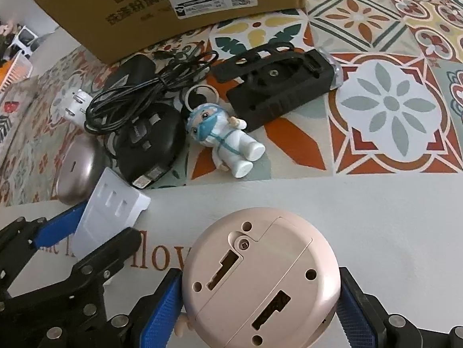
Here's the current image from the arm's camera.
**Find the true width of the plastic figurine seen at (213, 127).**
2.5 cm.

